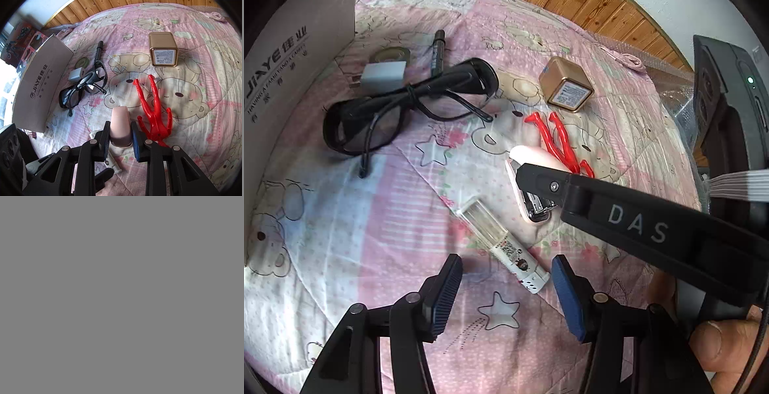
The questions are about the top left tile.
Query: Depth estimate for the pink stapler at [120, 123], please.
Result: about 10.4cm
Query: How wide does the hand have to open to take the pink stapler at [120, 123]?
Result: about 2.4cm
